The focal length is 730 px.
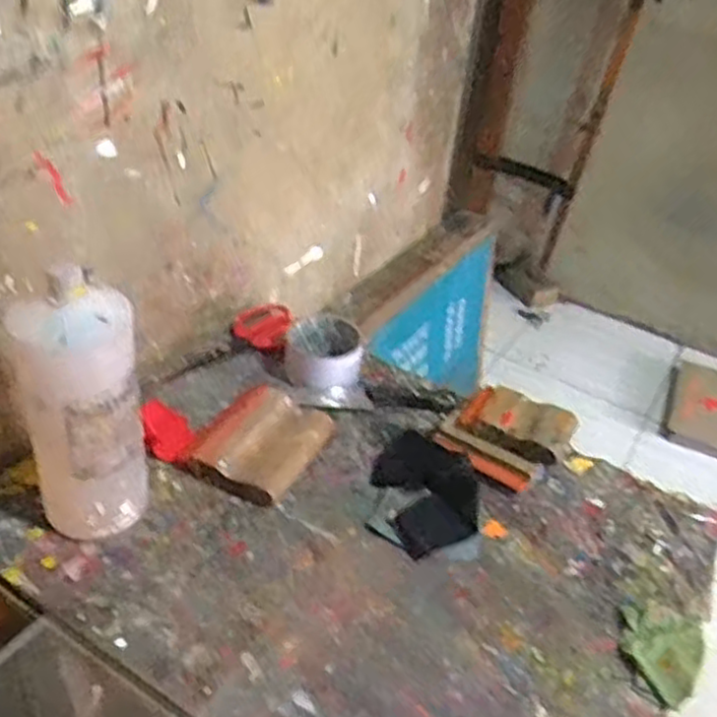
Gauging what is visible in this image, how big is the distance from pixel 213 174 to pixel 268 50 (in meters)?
0.139

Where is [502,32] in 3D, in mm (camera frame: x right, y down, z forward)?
(348, -784, 1769)

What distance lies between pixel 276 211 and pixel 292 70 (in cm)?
16.2

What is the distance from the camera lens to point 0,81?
0.523 metres

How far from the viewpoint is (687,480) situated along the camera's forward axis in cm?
170.3

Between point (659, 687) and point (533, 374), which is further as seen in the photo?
point (533, 374)

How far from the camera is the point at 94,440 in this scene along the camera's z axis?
1.772 feet

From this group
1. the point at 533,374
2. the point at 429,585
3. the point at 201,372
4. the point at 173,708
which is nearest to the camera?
the point at 173,708

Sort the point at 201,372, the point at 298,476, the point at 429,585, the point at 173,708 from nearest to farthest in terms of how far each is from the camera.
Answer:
the point at 173,708, the point at 429,585, the point at 298,476, the point at 201,372

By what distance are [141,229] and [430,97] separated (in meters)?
0.573

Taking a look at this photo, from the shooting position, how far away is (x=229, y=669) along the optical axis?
534 millimetres

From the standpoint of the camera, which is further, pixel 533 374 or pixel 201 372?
pixel 533 374

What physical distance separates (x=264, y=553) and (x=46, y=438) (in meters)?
0.197

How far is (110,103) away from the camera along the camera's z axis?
0.614 m

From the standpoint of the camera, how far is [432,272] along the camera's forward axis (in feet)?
3.696

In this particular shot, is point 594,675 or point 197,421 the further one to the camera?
point 197,421

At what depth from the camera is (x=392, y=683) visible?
0.536m

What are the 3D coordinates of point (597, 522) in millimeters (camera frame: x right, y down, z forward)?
(221, 152, 679)

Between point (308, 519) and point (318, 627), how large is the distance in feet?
0.344

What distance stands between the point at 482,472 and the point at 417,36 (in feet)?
2.042

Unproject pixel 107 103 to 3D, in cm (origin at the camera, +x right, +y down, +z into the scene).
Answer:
(-20.9, -21.2, 61.2)

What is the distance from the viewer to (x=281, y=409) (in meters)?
0.719

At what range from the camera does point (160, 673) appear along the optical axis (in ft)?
1.726
